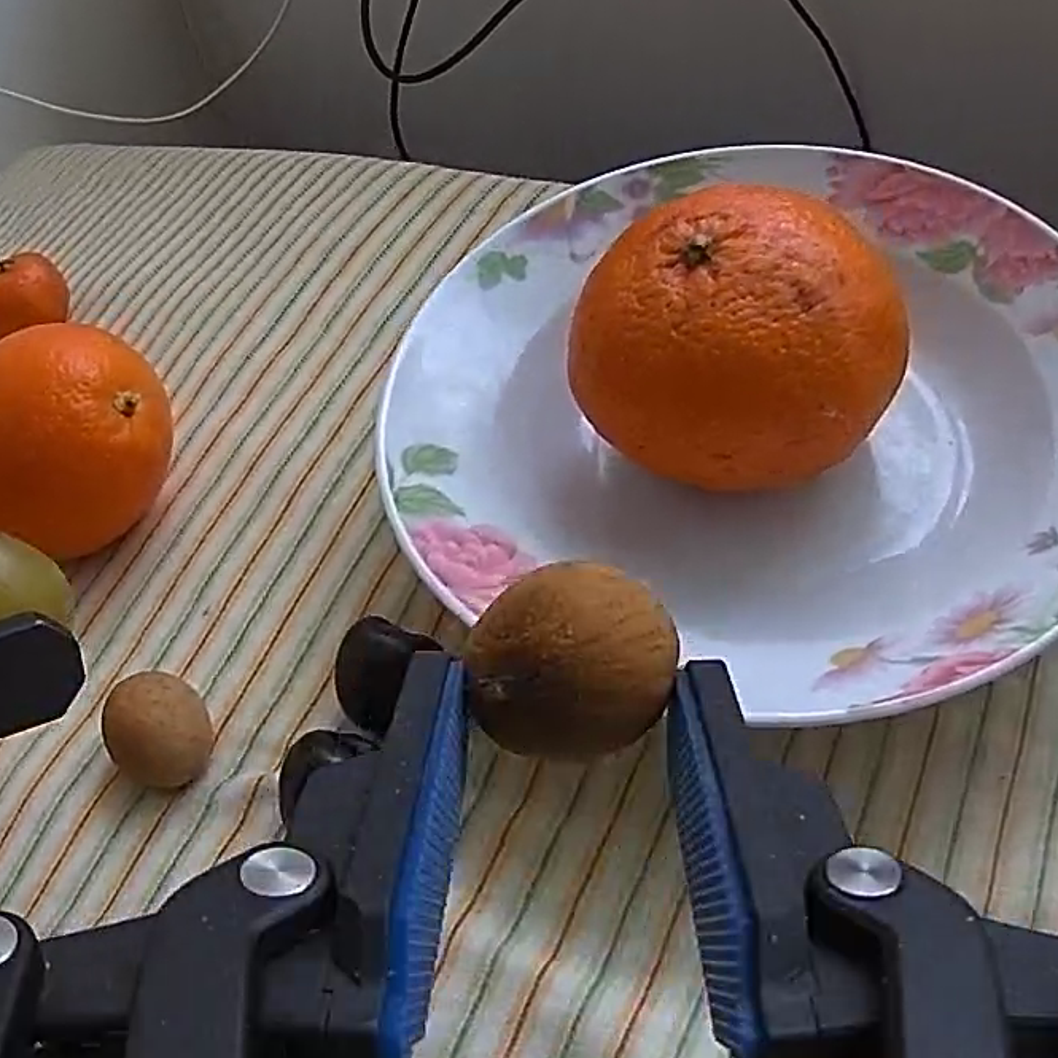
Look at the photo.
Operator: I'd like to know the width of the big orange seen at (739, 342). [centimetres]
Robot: 6.8
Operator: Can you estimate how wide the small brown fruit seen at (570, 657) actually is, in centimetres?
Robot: 2.6
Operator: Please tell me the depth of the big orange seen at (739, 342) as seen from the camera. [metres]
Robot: 0.186
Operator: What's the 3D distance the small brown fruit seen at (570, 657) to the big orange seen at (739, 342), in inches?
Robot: 3.7
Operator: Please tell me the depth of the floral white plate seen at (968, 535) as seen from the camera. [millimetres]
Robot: 198
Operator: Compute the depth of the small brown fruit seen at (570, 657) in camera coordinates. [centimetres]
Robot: 11.2
